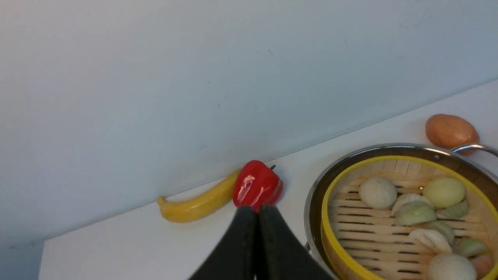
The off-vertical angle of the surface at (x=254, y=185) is 56°.
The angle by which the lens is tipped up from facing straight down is 47°.
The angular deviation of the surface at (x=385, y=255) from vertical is 86°.
